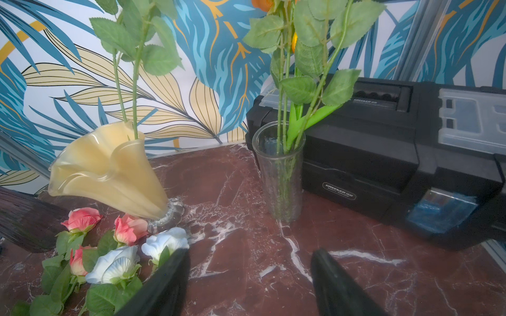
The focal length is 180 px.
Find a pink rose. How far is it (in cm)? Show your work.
Location: (85, 217)
Edge pixels: (73, 210), (91, 228)
Apparent size = sqrt((91 - 73)^2 + (228 - 210)^2) = 25 px
Physical size ≈ 6.1 cm
Distance = focal length * physical size / apparent size = 180 * 6.1 / 25 = 43.9 cm
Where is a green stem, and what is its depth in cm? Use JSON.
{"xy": [322, 84], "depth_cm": 21.4}
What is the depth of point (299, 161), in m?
0.270
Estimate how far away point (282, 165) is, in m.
0.258
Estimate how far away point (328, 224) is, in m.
0.364
